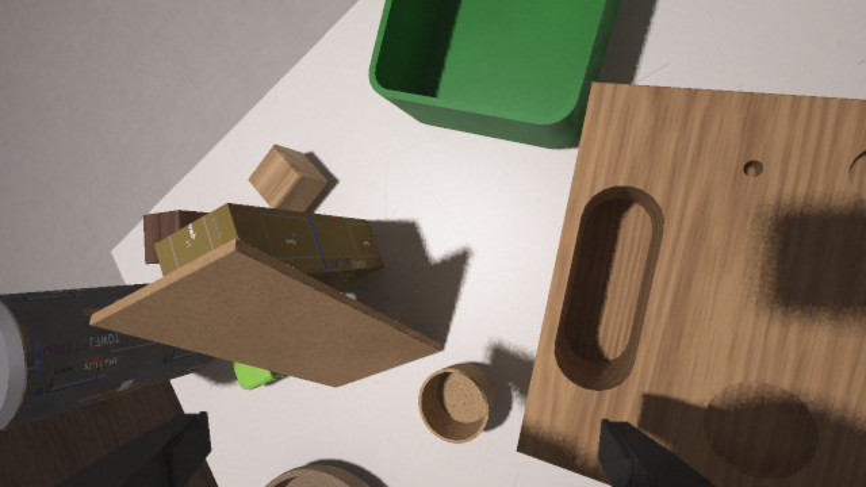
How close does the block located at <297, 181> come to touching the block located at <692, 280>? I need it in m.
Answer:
Approx. 0.15 m.
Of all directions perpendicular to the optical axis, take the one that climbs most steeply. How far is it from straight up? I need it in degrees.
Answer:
Approx. 69°.
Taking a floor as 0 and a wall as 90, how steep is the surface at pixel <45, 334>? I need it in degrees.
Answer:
Approx. 90°.
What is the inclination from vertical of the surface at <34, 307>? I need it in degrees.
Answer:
Approx. 0°.
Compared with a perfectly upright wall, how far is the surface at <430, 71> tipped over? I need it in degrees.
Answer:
Approx. 90°.
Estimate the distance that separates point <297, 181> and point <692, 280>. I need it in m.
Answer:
Approx. 0.21 m.
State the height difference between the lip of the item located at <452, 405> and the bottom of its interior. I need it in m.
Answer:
Approx. 0.02 m.
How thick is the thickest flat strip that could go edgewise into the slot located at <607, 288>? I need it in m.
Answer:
Approx. 0.03 m.
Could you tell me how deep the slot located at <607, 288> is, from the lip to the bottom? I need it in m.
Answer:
Approx. 0.04 m.
